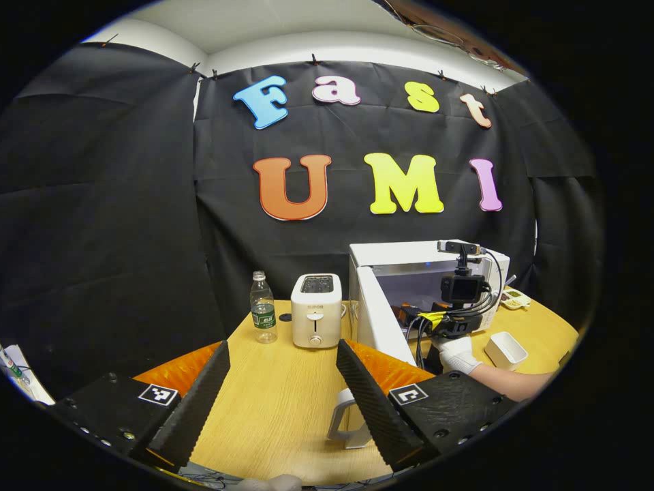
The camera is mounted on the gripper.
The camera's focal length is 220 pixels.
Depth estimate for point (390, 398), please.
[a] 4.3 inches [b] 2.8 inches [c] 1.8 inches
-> [b] 2.8 inches
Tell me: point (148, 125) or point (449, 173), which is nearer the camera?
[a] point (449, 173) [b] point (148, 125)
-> [b] point (148, 125)
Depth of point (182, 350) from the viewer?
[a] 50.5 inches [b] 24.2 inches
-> [b] 24.2 inches
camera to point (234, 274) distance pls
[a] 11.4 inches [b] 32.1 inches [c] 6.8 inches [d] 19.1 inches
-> [b] 32.1 inches
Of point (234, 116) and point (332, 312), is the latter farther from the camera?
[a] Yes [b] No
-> [b] No
